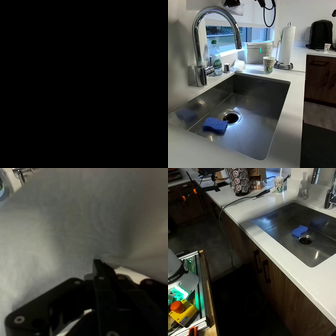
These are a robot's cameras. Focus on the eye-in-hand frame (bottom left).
Say the depth of point [75, 325]. Use meters.
=> About 0.086 m.
Give the depth of point [24, 253] relative to the camera. Use meters.
=> About 0.168 m.
Could you estimate how far point [108, 239] is from the camera? Use meters.
=> About 0.169 m.
Calculate the distance from point [108, 239] to point [18, 277]. Use meters.
=> About 0.098 m.
What's the z-distance of point [104, 270] from the camera? Use meters.
=> About 0.144 m.
